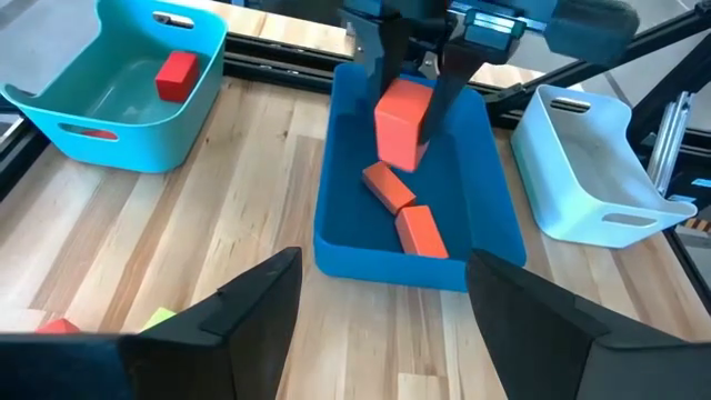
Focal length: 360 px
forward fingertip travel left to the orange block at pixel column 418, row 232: 21.7 cm
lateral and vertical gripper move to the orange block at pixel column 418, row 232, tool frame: right 4.7 cm / down 8.8 cm
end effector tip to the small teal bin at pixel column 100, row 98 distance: 43.8 cm
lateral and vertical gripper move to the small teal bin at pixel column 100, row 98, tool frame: left 30.0 cm / up 3.0 cm
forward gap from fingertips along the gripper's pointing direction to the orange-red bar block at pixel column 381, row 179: 28.2 cm
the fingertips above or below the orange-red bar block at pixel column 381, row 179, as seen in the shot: below
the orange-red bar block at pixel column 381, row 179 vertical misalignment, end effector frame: down 5.4 cm
